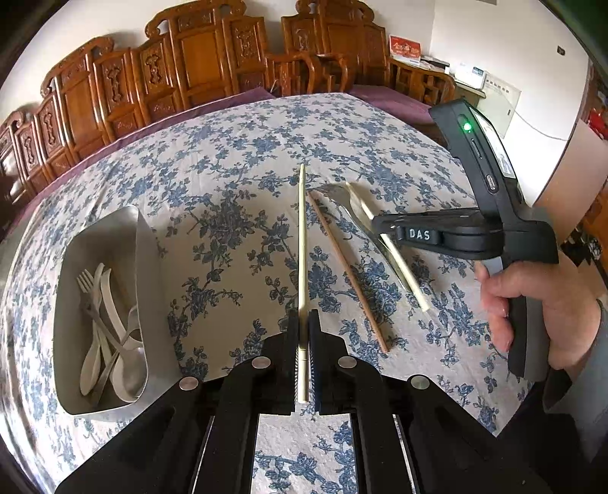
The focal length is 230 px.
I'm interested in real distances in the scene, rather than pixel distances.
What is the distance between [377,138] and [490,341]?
390mm

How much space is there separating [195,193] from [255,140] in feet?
0.544

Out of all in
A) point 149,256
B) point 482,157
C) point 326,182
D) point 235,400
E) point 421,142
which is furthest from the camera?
point 421,142

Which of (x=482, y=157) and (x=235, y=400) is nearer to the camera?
(x=235, y=400)

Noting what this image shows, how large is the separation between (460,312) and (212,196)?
323 millimetres

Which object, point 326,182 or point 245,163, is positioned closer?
point 326,182

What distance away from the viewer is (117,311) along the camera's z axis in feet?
0.543

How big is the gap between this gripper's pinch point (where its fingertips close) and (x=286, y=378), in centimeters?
5.8

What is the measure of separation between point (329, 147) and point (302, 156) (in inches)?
2.24

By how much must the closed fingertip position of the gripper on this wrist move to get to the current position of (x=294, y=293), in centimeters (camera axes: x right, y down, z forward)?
(-0.8, -0.4, 7.7)

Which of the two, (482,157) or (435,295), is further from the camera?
(435,295)

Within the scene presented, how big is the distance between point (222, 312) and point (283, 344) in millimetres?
121

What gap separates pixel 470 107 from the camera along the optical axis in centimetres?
9.5

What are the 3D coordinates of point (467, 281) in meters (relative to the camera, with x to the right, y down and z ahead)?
(0.181, 0.025, 0.212)

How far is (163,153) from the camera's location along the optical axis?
377mm

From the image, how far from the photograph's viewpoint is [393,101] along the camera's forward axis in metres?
0.842

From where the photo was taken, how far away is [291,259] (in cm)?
22.7

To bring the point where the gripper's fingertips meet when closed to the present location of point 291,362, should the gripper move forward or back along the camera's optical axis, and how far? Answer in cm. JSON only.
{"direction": "back", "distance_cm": 5.1}

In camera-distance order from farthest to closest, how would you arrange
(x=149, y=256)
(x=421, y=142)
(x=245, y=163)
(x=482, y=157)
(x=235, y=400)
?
1. (x=421, y=142)
2. (x=245, y=163)
3. (x=149, y=256)
4. (x=482, y=157)
5. (x=235, y=400)

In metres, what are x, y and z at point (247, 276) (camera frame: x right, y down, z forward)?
(-0.053, 0.017, 0.216)

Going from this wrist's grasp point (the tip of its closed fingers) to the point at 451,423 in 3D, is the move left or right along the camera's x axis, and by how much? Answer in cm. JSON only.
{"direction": "right", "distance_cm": 4.5}

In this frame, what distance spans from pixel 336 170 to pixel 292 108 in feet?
1.008

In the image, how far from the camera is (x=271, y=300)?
0.202m

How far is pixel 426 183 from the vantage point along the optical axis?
0.312 m

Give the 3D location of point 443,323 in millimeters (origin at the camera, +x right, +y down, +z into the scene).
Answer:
(131, 61, 186)

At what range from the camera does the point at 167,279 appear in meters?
0.213

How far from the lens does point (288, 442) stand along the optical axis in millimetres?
132
